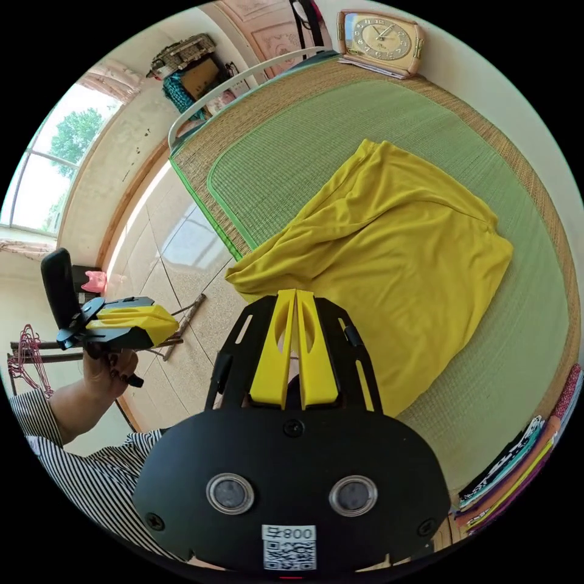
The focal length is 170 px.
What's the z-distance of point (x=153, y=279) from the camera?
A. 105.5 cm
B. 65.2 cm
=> A
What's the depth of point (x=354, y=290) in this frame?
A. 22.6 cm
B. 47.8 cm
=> A
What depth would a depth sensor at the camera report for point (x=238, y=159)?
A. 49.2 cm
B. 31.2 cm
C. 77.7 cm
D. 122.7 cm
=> B
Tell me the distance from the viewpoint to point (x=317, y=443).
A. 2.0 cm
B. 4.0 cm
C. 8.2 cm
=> B
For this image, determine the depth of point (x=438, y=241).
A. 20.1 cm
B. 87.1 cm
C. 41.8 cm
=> A
